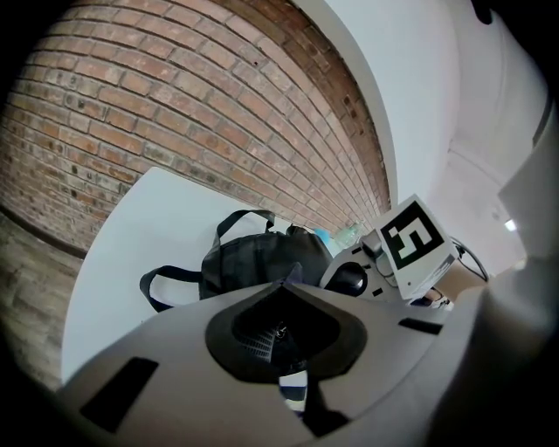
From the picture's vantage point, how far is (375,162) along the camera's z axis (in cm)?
72.0

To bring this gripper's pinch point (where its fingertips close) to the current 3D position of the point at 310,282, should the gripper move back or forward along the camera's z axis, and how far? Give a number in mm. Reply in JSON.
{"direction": "forward", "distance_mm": 130}

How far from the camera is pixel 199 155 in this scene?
37.7cm

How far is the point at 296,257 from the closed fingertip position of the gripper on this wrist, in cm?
18.0

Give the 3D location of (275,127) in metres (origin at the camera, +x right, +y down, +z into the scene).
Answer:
(-0.012, -0.329, 0.412)

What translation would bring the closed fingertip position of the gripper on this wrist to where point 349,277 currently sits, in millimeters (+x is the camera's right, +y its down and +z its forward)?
(102, 35, 72)

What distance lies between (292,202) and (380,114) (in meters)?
0.590

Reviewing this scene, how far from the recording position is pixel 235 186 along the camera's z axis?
0.503m

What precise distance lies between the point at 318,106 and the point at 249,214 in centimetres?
49.8

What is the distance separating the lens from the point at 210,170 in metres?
0.425

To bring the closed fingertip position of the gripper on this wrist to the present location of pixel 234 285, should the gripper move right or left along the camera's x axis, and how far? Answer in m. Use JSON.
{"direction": "left", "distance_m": 0.083}

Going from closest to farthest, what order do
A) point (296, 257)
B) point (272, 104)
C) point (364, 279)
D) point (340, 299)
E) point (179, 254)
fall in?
point (340, 299)
point (364, 279)
point (179, 254)
point (296, 257)
point (272, 104)

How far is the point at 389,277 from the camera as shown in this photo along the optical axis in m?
0.121

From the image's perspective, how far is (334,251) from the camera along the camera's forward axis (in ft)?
2.872

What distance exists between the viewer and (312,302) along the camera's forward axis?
0.073 meters

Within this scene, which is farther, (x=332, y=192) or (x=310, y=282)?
(x=332, y=192)

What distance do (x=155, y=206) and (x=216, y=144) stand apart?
269mm

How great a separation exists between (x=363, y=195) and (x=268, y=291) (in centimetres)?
109.1

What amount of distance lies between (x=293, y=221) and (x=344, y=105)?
64.3 cm

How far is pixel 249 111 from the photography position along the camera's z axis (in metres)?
0.346

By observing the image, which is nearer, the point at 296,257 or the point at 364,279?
the point at 364,279

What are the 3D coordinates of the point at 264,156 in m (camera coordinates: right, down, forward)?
(-0.056, -0.242, 0.469)

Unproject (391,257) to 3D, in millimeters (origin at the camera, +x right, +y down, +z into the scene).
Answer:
(115, 39, 108)

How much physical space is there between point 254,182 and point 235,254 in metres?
0.357

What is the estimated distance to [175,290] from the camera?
0.548 ft

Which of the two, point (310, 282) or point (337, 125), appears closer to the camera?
point (310, 282)

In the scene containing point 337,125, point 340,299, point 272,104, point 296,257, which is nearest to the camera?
point 340,299
